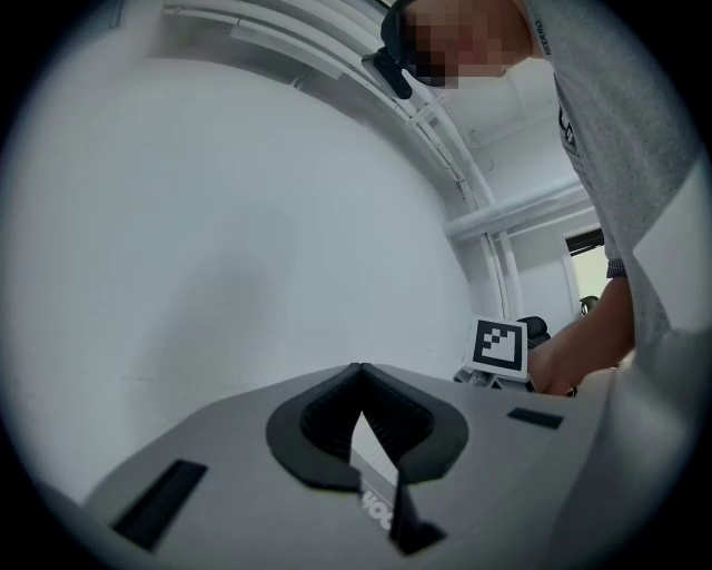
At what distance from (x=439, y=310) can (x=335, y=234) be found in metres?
0.802

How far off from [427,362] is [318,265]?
0.755 meters

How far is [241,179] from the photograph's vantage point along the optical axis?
16.09 inches

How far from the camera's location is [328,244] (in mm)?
559

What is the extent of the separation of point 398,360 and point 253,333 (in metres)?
0.573

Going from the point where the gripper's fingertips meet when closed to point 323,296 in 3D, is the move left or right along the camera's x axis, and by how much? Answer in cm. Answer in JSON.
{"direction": "left", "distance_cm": 11.0}

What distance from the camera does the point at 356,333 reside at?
562 mm

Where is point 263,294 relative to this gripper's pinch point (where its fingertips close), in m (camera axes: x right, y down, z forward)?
(-0.247, -0.021, 0.288)

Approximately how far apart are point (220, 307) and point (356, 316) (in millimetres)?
407

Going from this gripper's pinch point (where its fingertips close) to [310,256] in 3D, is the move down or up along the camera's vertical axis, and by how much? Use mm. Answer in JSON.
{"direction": "up", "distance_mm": 131}

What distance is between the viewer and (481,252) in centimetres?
142.7

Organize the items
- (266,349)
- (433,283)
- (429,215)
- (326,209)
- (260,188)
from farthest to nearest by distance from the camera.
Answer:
1. (429,215)
2. (433,283)
3. (326,209)
4. (260,188)
5. (266,349)

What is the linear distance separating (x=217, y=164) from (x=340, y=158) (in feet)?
1.716

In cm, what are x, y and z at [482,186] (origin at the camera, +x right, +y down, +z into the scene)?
(101.5, -77.0, 106.2)

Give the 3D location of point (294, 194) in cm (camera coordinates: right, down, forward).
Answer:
(-21.0, -29.5, 51.0)

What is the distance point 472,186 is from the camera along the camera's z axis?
1.251 m

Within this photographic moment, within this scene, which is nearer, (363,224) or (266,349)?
(266,349)

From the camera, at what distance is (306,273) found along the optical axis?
0.488 meters

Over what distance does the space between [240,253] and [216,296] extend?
0.126m

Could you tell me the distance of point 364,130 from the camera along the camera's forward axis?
2.826ft

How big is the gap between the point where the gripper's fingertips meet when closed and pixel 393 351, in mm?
616

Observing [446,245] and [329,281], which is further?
[446,245]

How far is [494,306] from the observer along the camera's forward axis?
1320 millimetres

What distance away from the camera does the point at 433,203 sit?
1259 mm

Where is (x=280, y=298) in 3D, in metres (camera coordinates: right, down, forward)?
(-0.202, 0.046, 0.425)

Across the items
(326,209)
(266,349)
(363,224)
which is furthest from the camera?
(363,224)

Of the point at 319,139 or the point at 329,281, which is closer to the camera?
the point at 329,281
